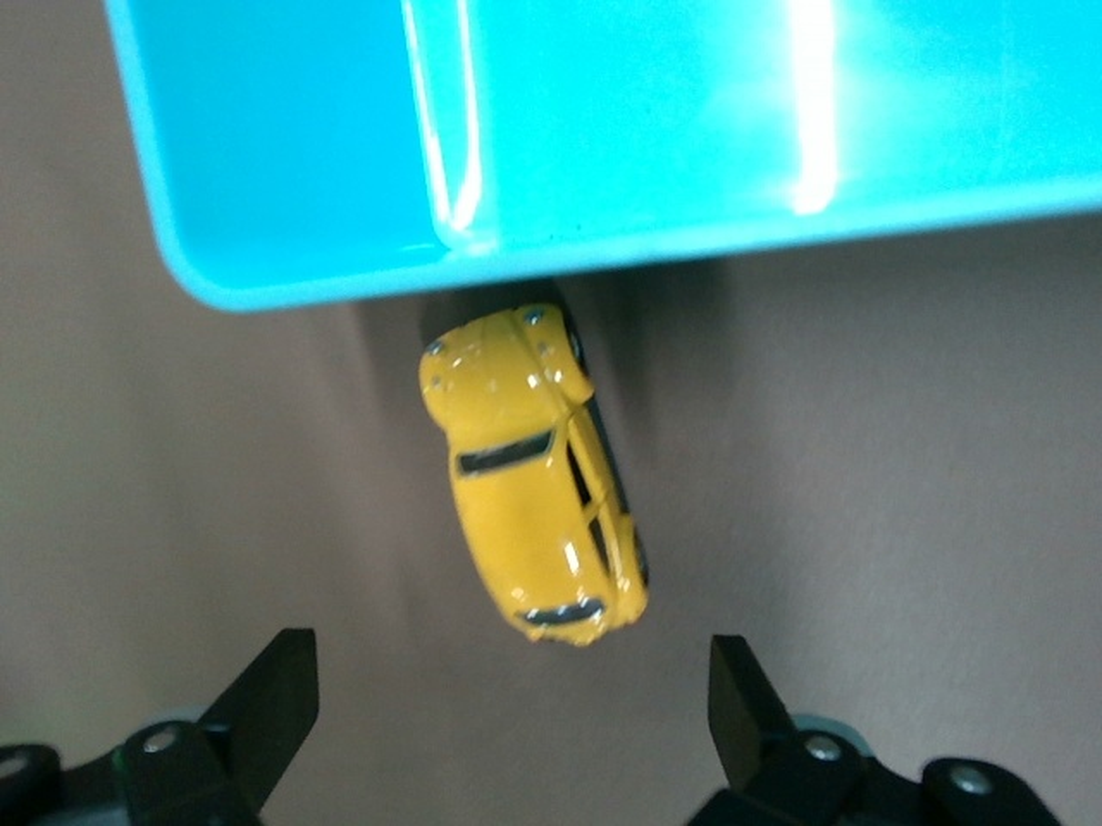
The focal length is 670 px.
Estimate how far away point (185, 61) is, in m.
0.117
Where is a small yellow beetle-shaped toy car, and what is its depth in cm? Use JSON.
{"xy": [531, 486], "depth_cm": 18.7}
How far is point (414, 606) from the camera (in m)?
0.242
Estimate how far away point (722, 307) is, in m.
0.198
